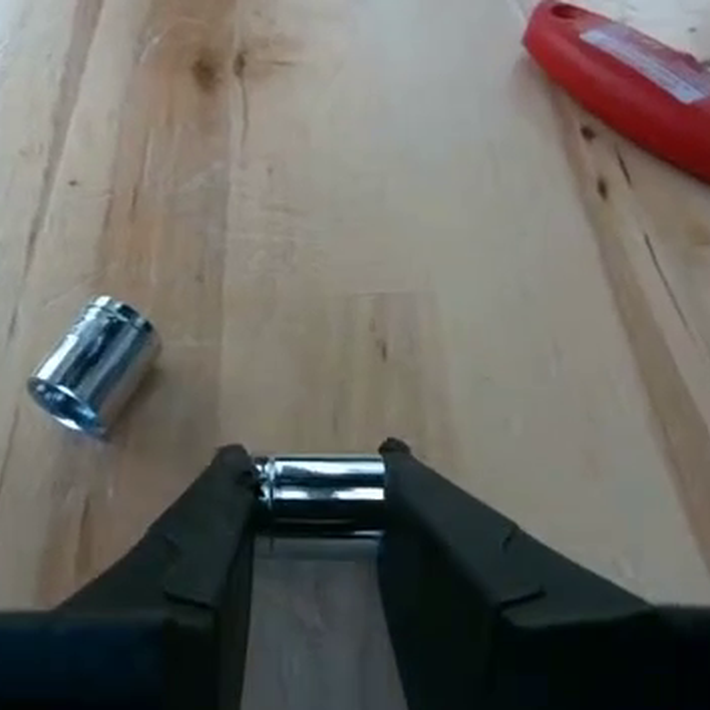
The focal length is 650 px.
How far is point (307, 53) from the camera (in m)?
0.189
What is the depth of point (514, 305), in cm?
13.4
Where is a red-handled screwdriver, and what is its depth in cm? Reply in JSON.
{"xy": [644, 87], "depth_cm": 15.1}
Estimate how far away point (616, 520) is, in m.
0.107
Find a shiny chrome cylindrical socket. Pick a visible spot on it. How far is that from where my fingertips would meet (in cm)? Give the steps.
Where the fingertips would meet: at (323, 480), depth: about 11.0 cm
Shiny chrome cylindrical socket: at (91, 372), depth: about 11.3 cm
Ahead = object depth - fingertip depth = 11.3 - 11.0 = 0.3 cm
Right of the fingertips: about -4.0 cm
Down from the fingertips: about -1.8 cm
Total distance = sqrt(ahead^2 + right^2 + down^2) = sqrt(0.3^2 + (-4.0)^2 + (-1.8)^2) = 4.4 cm
